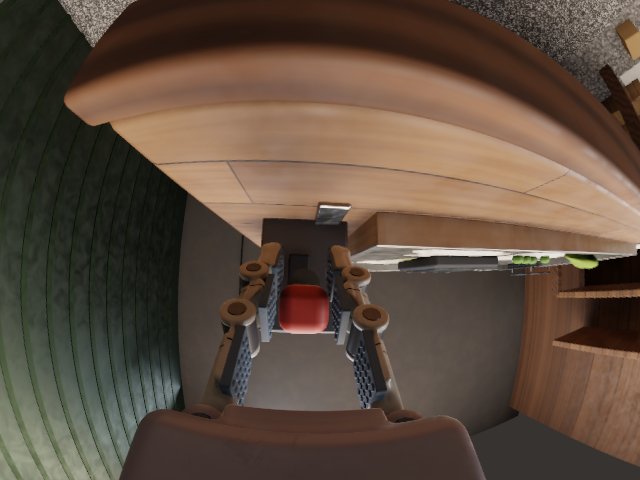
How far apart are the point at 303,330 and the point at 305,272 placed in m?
0.038

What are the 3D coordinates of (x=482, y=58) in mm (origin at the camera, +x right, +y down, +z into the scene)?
(69, -77, 68)

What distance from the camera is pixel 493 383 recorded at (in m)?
1.552

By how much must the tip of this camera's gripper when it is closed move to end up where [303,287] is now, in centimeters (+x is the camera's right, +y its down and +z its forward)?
(0.0, 0.5, -0.6)

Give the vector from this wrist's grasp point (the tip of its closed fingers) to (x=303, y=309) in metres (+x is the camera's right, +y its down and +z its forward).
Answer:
(0.000, 0.016, -0.012)

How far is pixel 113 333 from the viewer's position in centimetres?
78.9

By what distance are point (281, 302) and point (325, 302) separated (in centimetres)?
2.4

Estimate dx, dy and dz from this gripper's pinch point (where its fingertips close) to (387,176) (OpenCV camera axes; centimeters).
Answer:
(5.3, -6.2, 1.5)

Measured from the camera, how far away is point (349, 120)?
0.096m

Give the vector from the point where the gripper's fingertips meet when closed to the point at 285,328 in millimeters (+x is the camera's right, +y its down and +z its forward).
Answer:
(-10, 27, -12)

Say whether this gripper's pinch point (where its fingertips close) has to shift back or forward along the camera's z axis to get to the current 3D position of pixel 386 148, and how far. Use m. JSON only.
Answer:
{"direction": "back", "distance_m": 0.021}

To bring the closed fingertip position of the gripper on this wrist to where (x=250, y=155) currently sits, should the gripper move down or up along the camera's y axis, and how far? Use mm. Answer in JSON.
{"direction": "up", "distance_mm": 68}

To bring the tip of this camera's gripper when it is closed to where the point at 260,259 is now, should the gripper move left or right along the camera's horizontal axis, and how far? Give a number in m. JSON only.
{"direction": "left", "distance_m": 0.024}

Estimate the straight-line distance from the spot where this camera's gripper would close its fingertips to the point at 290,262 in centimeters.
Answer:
13.3

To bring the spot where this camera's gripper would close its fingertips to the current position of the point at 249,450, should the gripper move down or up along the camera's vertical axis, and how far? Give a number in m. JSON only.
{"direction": "down", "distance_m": 0.019}

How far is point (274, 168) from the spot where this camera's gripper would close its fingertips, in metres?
0.069

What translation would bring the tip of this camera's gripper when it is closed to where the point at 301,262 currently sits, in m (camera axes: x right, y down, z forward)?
(-0.012, 0.004, 0.132)

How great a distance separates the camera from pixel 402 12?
6.8cm

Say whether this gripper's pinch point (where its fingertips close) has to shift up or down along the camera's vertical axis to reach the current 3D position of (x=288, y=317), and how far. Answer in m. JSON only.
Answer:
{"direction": "down", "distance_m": 0.021}

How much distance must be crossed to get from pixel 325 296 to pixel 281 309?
0.082ft
